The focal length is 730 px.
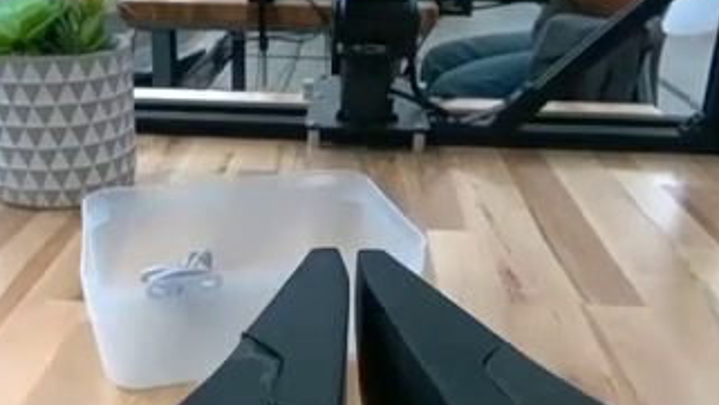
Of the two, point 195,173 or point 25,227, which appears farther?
point 195,173

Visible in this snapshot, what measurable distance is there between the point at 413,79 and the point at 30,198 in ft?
1.322

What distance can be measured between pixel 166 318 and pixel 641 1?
57.1cm

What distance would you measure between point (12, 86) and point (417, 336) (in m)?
0.543

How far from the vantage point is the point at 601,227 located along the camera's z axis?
23.51 inches

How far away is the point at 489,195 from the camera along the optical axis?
0.652 metres

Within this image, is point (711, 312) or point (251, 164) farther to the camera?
point (251, 164)

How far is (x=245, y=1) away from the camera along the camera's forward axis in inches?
63.61

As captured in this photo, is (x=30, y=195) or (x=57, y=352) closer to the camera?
(x=57, y=352)

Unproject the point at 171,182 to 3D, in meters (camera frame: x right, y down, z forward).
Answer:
(-0.172, -0.019, 0.649)

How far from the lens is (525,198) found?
650 mm

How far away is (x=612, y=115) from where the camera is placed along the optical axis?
2.697ft

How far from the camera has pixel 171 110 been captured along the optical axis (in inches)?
31.47

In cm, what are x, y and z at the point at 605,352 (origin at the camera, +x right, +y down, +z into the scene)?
(14.2, 8.6, 43.9)

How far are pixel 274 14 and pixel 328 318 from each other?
1530 millimetres

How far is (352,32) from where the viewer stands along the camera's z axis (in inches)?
28.46

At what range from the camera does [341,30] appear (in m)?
0.723
